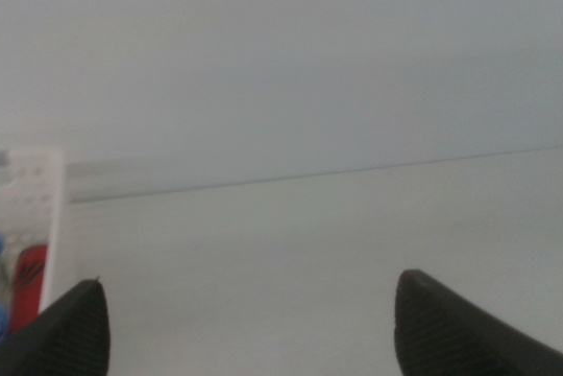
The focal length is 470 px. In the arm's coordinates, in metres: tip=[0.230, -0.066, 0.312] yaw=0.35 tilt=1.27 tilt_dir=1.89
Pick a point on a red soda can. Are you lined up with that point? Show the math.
Red soda can: pixel (31, 274)
Where the gripper would land if lowered vertically: below the picture
Gap right in the picture ≈ -0.187 m
Gap up in the picture ≈ 0.242 m
Picture right, in the arm's axes = (cos(yaw), sin(yaw)) = (cos(0.35), sin(0.35)) = (0.939, 0.343)
Picture up, in the arm's axes = (-sin(yaw), cos(yaw)) = (-0.343, 0.939)
Move = gap right · picture right + gap up · picture up = -0.187 · (0.939, 0.343) + 0.242 · (-0.343, 0.939) = (-0.259, 0.163) m
Target = tip + move = (0.230, -0.066) + (-0.259, 0.163) = (-0.029, 0.097) m
Length of the move = √((-0.259)² + 0.163²) = 0.306 m
Lined up (within 0.02 m)? 0.306 ≥ 0.02, so no
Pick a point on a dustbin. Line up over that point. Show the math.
Dustbin: pixel (44, 179)
Where the gripper would land if lowered vertically: below the picture
Gap right in the picture ≈ -0.180 m
Gap up in the picture ≈ 0.303 m
Picture right, in the arm's axes = (cos(yaw), sin(yaw)) = (cos(0.35), sin(0.35)) = (0.939, 0.343)
Picture up, in the arm's axes = (-sin(yaw), cos(yaw)) = (-0.343, 0.939)
Move = gap right · picture right + gap up · picture up = -0.180 · (0.939, 0.343) + 0.303 · (-0.343, 0.939) = (-0.273, 0.223) m
Target = tip + move = (0.230, -0.066) + (-0.273, 0.223) = (-0.043, 0.157) m
Length of the move = √((-0.273)² + 0.223²) = 0.353 m
Already lined up (within 0.02 m)? 0.353 ≥ 0.02, so no
